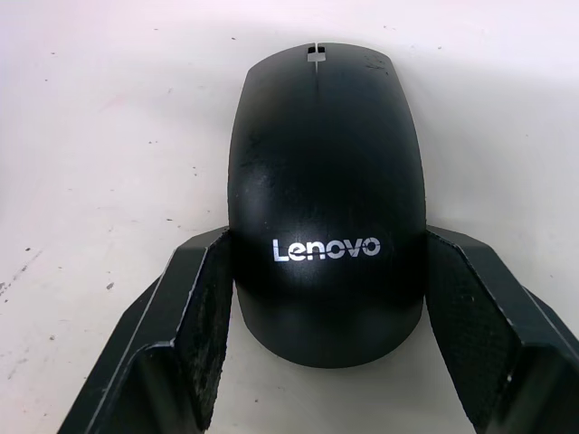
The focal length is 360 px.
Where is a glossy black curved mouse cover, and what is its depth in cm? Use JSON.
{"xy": [327, 185], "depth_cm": 9.0}
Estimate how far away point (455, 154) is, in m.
0.118
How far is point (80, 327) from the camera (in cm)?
11.0
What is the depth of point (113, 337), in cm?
6.0
